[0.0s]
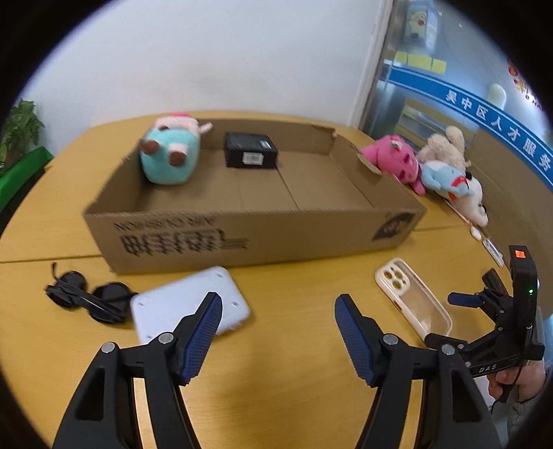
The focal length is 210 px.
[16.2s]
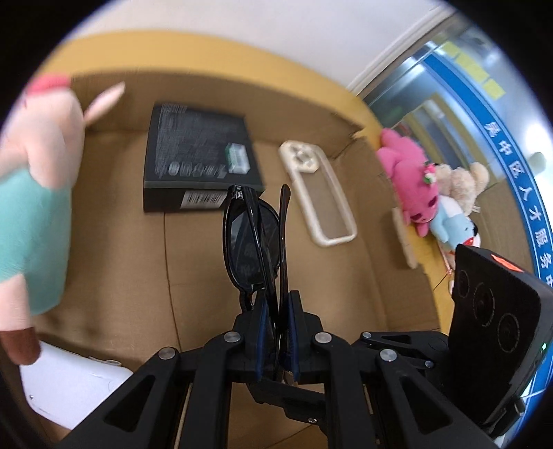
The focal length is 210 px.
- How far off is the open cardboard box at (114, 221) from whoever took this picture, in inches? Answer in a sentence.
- From the viewpoint of this photo, the open cardboard box at (114, 221) is 5.5 in away.
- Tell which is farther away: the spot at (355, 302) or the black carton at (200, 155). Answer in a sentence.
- In terms of distance to the camera, between the spot at (355, 302) and the black carton at (200, 155) the larger belongs to the spot at (355, 302).
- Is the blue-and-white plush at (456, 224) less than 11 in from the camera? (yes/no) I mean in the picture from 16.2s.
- No.
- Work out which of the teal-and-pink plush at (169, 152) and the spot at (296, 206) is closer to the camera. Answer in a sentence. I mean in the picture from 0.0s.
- Of the teal-and-pink plush at (169, 152) and the spot at (296, 206), the lower depth value goes to the teal-and-pink plush at (169, 152).
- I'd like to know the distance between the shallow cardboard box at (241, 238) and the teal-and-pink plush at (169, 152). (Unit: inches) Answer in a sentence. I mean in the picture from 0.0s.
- Between the shallow cardboard box at (241, 238) and the teal-and-pink plush at (169, 152), the distance is 6.7 in.
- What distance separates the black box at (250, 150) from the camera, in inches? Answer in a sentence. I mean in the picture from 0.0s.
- Relative to the camera, the black box at (250, 150) sits at a depth of 14.7 in.
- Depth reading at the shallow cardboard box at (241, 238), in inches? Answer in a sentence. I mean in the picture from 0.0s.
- In camera coordinates, the shallow cardboard box at (241, 238) has a depth of 8.1 in.
